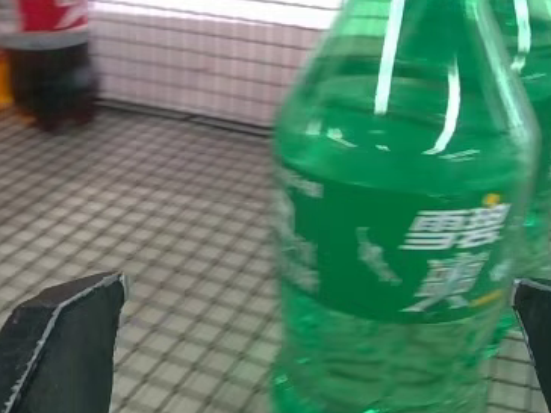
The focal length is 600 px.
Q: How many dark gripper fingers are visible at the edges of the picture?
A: There are two dark gripper fingers visible.
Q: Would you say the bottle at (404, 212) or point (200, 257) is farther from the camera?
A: point (200, 257)
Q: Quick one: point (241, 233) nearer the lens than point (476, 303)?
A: no
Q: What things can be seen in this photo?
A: The photo shows green plastic bottles, a bottle of dark liquid with a red label, a tiled surface and two gripper fingers.
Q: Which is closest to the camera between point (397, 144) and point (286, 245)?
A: point (397, 144)
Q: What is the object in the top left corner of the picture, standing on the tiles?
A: A bottle of dark liquid
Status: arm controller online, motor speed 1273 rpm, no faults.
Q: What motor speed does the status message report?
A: The reported motor speed is 1273 rpm.
